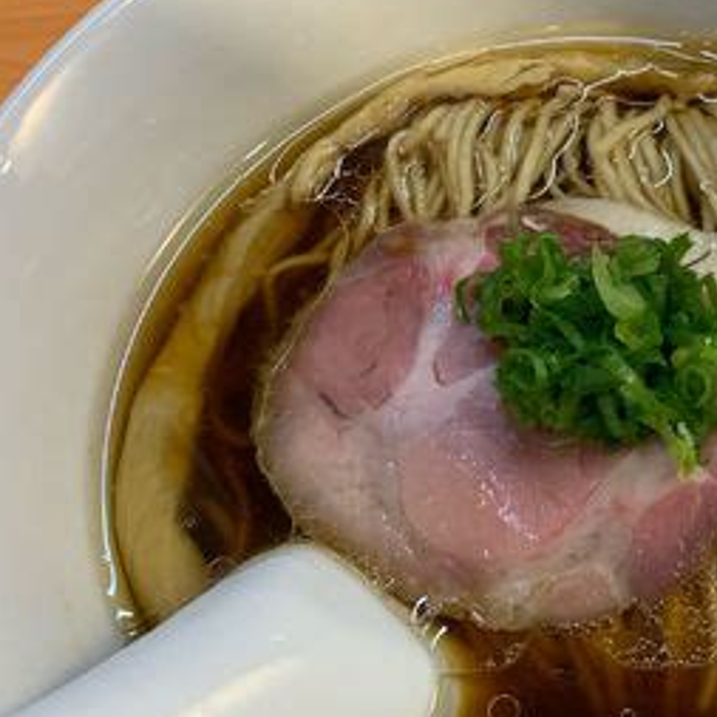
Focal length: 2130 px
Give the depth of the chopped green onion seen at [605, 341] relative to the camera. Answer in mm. The camera is separated from the chopped green onion seen at [605, 341] by 351mm.
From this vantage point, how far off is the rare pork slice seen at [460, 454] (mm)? The camera sees the rare pork slice seen at [460, 454] at a depth of 367mm.
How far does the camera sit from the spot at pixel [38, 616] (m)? The distance between the lens and the spot at pixel [38, 616] is 0.35m.
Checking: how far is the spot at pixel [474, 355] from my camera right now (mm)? The z-distance from the camera to the spot at pixel [474, 355] is 372mm.
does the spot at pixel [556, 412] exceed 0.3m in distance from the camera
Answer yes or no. yes
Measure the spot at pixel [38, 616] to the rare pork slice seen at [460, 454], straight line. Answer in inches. The distance of the spot at pixel [38, 616] from the rare pork slice seen at [460, 454] is about 3in.
